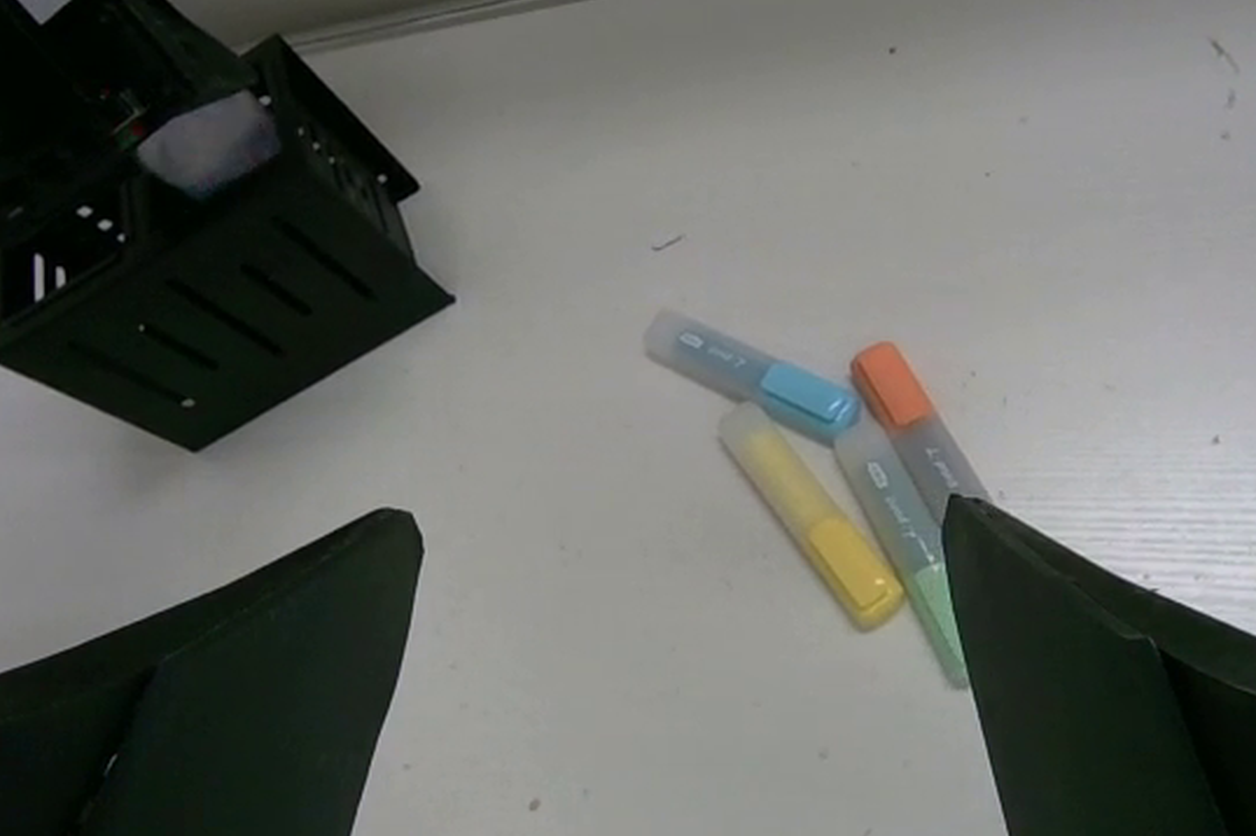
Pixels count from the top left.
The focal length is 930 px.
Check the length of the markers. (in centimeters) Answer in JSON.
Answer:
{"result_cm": 12.0}
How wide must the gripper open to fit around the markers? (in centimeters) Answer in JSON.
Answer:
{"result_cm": 2.4}
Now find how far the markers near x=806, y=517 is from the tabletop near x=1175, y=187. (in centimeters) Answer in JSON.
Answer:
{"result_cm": 23.1}
